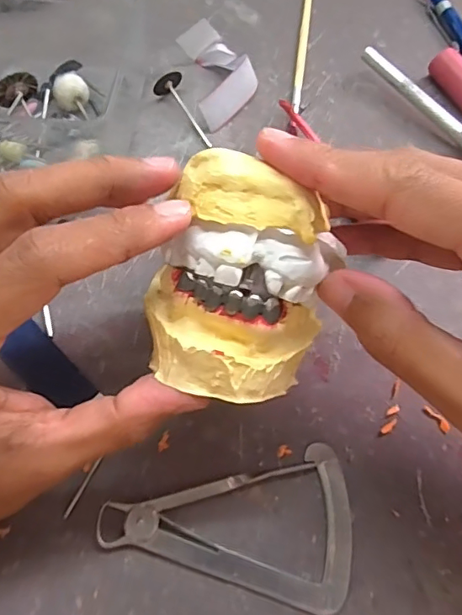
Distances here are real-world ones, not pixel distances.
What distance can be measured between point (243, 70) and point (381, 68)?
0.077 metres

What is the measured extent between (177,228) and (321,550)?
0.142 meters

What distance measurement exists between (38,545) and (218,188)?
0.521 ft

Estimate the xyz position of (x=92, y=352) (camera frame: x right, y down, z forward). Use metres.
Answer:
(-0.063, 0.020, 0.235)

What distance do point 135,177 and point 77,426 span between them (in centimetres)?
8.1

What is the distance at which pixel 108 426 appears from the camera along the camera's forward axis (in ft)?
0.541

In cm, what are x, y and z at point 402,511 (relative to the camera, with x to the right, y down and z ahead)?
(6.9, 8.2, 21.8)

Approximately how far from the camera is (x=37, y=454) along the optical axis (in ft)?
0.541

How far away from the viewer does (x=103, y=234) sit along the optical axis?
0.141m

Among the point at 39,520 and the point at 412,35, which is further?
the point at 412,35

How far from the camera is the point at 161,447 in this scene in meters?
0.222

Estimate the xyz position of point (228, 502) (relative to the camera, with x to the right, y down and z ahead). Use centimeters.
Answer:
(-0.1, 7.9, 21.6)

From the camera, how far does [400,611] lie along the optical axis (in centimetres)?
20.6

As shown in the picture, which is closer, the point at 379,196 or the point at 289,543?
the point at 379,196

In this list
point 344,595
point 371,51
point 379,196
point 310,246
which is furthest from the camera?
point 371,51

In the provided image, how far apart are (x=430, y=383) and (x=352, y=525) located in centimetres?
9.1

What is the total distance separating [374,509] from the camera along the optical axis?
218mm

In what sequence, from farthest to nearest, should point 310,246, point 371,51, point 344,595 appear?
point 371,51 → point 344,595 → point 310,246

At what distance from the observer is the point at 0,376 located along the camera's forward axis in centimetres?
23.0

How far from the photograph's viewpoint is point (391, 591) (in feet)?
0.684

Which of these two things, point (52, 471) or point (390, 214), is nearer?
point (390, 214)

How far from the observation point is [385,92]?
290 millimetres

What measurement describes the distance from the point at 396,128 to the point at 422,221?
169 mm
